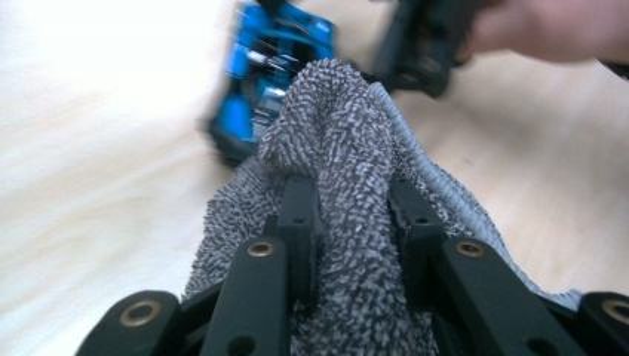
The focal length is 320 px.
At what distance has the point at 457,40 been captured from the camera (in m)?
0.148

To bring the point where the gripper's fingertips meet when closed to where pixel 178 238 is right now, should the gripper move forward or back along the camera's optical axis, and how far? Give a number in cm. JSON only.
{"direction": "forward", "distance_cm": 4.2}

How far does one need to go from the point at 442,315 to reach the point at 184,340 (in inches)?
2.01

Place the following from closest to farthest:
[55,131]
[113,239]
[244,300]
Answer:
[244,300], [113,239], [55,131]

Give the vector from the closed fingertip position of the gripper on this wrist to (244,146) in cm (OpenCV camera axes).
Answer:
(-4.3, -2.3, 3.7)

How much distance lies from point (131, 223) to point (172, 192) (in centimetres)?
2.4

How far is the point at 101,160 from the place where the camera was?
166 mm

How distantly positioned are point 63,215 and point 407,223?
6.27 inches

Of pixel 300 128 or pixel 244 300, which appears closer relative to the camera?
pixel 244 300

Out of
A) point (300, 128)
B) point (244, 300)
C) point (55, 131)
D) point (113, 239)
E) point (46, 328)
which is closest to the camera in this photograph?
point (244, 300)

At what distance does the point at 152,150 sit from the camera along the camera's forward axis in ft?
0.575

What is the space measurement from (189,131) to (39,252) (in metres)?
0.090

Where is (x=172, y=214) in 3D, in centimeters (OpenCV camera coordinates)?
(-7.1, 1.8, 16.1)

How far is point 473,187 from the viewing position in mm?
209

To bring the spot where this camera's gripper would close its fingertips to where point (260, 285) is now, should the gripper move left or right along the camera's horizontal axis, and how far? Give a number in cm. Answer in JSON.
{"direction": "left", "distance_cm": 1.9}

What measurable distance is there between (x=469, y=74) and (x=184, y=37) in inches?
8.86

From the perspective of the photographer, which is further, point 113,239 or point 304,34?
point 304,34

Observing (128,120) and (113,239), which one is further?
(128,120)

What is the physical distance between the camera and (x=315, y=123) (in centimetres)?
8.7

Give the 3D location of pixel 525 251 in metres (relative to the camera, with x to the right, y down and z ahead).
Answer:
(0.127, 0.044, 0.193)

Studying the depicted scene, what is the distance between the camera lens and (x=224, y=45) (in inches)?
8.90

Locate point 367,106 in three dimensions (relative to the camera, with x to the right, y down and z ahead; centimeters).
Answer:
(1.4, -1.9, 8.4)

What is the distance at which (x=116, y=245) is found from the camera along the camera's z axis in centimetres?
14.8

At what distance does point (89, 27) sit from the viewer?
20.9 cm

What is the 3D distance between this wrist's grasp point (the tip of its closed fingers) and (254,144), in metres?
0.061

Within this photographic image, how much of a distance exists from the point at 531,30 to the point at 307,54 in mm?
123

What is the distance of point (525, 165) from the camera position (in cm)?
23.0
